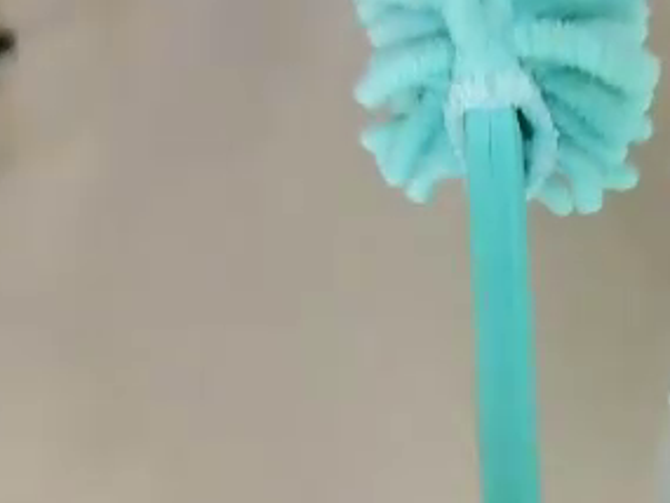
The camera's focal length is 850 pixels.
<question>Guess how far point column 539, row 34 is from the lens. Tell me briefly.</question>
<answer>About 149 mm.</answer>
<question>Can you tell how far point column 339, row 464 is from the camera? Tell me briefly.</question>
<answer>The depth is 554 mm.</answer>
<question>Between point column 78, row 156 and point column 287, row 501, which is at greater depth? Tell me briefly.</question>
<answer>It would be point column 287, row 501.</answer>
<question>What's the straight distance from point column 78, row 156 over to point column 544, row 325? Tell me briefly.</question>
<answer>My estimate is 291 mm.</answer>
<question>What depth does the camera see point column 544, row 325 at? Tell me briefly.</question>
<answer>The depth is 484 mm.</answer>
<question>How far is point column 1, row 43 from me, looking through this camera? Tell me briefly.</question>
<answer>About 458 mm.</answer>
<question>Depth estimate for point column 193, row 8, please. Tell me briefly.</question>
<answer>I'd estimate 442 mm.</answer>
